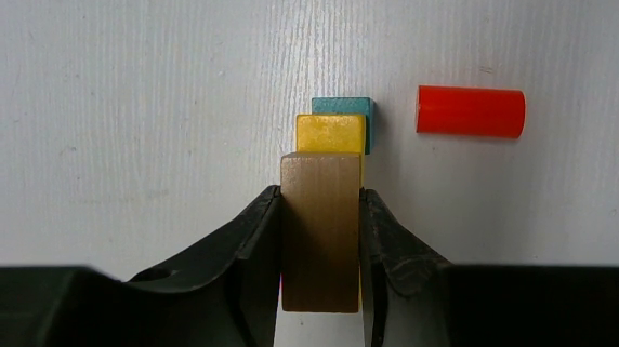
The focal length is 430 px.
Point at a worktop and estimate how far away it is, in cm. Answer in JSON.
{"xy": [163, 50], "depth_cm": 24.1}
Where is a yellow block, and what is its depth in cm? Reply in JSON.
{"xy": [330, 133], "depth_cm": 15.7}
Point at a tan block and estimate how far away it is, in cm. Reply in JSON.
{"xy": [321, 250], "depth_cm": 13.6}
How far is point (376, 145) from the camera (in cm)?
23.0
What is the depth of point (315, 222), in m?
0.136
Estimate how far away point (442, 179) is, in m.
0.227
